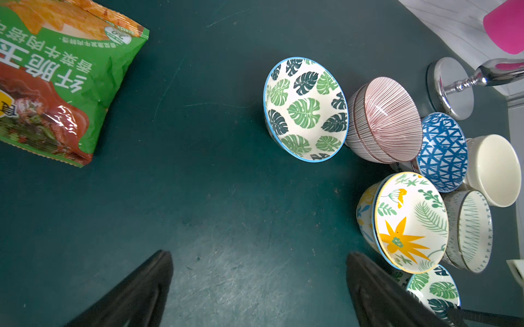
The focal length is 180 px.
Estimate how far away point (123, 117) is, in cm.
19.5
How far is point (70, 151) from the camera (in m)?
0.162
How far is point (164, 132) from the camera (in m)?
0.208
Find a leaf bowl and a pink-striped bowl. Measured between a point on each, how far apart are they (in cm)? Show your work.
Leaf bowl: pixel (304, 99), depth ≈ 26.5 cm
Pink-striped bowl: pixel (386, 117), depth ≈ 29.2 cm
Offset across the image ≈ 13.8 cm
Depth offset = 29.2 - 26.5 = 2.7 cm
Distance = √(offset across the image² + depth offset²) = √(13.8² + 2.7²) = 14.1 cm
